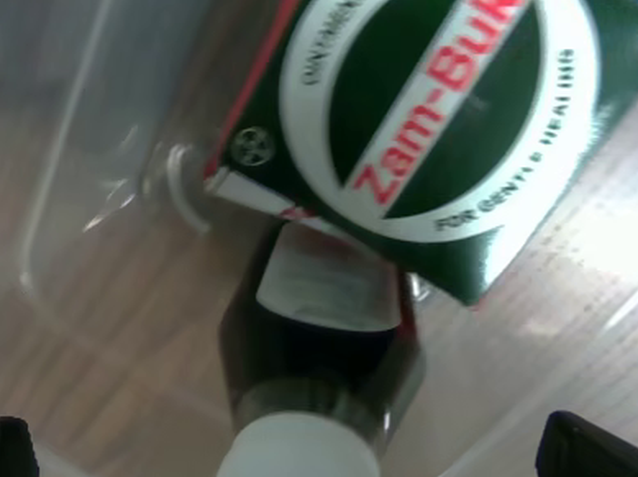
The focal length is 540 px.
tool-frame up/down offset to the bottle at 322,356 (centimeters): 0.4 up
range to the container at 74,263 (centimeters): 20.6
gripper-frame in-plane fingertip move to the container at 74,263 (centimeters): 7.7 left, 2.2 down
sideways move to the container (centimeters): 7.7 left
